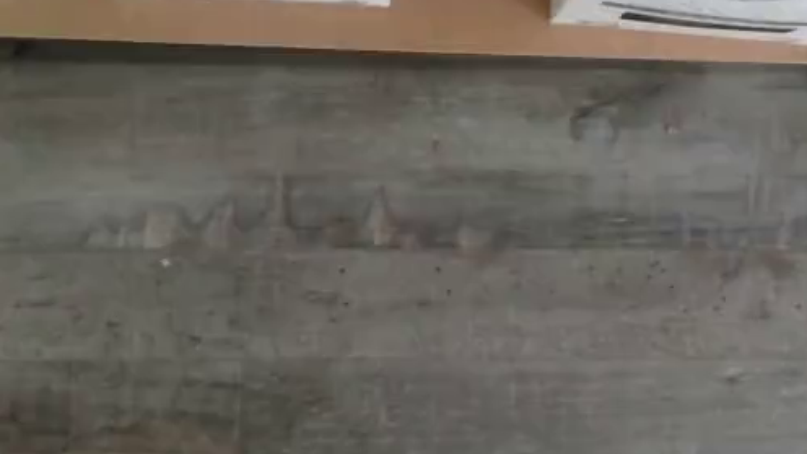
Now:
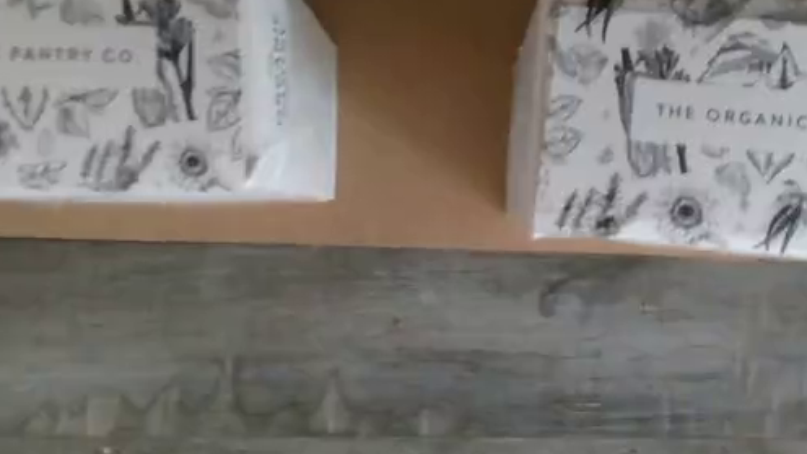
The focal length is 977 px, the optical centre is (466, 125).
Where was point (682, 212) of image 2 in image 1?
out of view
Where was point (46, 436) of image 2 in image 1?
[107, 249]
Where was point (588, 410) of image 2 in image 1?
[615, 225]
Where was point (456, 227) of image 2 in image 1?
[503, 33]
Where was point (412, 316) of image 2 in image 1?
[451, 139]
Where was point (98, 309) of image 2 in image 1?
[155, 131]
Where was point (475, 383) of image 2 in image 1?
[511, 200]
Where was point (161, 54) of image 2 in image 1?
out of view
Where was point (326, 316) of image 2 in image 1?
[371, 139]
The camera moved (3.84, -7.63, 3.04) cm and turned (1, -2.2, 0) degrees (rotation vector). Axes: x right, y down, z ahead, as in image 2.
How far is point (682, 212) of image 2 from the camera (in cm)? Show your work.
Same point in image 1: out of view, so can't triangulate
Estimated depth: about 22.9 cm
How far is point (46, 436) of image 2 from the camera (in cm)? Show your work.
Same point in image 1: (107, 249)
Lens distortion: small
Without the rotation = (107, 249) rotated by (-1, 2.2, 0) degrees = (148, 265)
Disparity in y = 265 - 436 = -171 px
Pixels from centre = 265 - 125 = 140 px
Depth = (focal length * move down - pixels from centre * move ahead) / disparity = (977 * (-7.63) - 140 * 3.04) / (-171) = (-7454.51 - 425.6) / (-171) = -7880.11 / (-171) = 46.1 cm
